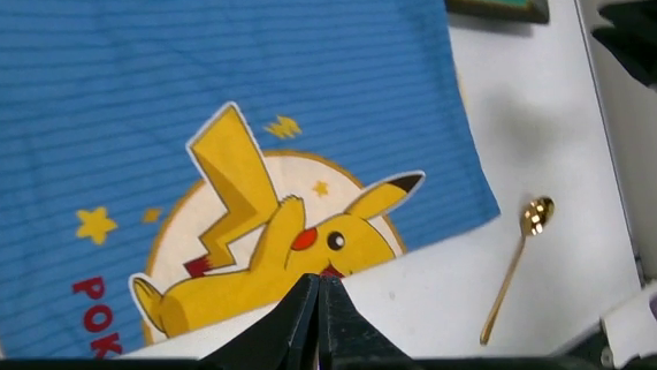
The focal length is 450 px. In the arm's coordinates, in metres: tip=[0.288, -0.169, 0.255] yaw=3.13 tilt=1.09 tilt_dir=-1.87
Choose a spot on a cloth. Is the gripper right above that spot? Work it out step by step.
Cloth: at (200, 128)
Where the gripper would land: (180, 287)
Error right in the picture: about 0.009 m
Error up in the picture: about 0.133 m
Picture right, in the arm's axes = (cos(yaw), sin(yaw)) = (cos(3.13), sin(3.13)) = (-1.000, 0.012)
Picture up, in the arm's axes = (-sin(yaw), cos(yaw)) = (-0.012, -1.000)
Move = error right * picture right + error up * picture up = 0.009 * (-1.000, 0.012) + 0.133 * (-0.012, -1.000) = (-0.011, -0.133) m
Goal = tip + move = (0.288, -0.169) + (-0.011, -0.133) = (0.277, -0.302) m
Distance to move = sqrt((-0.011)^2 + (-0.133)^2) = 0.133 m
Lined up (within 0.02 m)? 0.133 >= 0.02, so no
